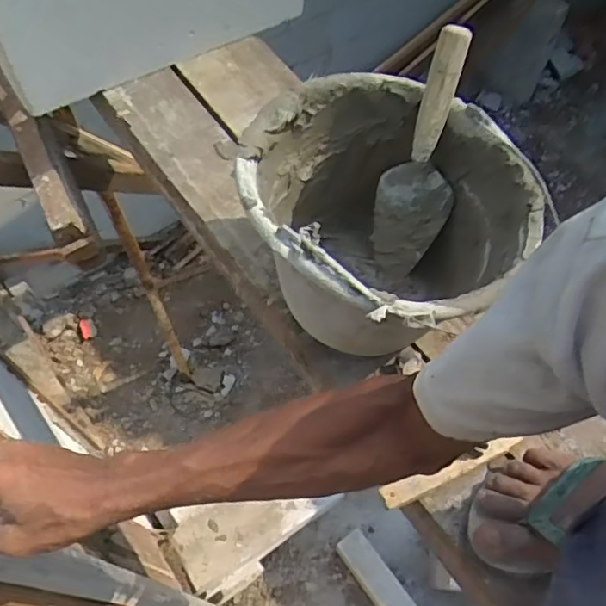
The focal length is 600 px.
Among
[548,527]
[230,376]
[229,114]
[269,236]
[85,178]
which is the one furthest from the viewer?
[230,376]

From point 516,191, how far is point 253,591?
2.158 m

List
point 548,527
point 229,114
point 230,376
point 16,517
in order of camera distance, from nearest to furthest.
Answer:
point 16,517, point 548,527, point 229,114, point 230,376

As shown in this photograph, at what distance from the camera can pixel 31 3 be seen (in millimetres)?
734

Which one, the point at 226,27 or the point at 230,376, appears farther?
the point at 230,376

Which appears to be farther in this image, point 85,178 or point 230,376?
point 230,376

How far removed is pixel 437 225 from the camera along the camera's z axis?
68.4 cm

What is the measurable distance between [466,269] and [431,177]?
11.0cm

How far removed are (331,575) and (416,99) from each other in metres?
2.145

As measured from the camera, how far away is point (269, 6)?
95.6 centimetres

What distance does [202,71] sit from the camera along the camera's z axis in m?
0.895

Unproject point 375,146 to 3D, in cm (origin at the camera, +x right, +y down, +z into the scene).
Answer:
(8.2, -17.6, 67.6)

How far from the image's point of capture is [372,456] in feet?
1.512

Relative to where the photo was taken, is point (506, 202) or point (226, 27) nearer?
point (506, 202)

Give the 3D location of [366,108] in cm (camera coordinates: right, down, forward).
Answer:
(6.8, -21.0, 64.8)

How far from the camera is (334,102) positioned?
0.639 m

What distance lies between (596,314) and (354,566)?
2190mm

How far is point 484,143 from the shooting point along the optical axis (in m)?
0.607

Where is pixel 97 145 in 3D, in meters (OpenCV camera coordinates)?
(-0.482, -0.369, 1.407)

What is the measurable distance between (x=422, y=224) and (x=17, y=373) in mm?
1334

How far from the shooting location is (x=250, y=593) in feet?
7.574

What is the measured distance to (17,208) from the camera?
2445 millimetres

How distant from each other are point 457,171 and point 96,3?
1.708ft
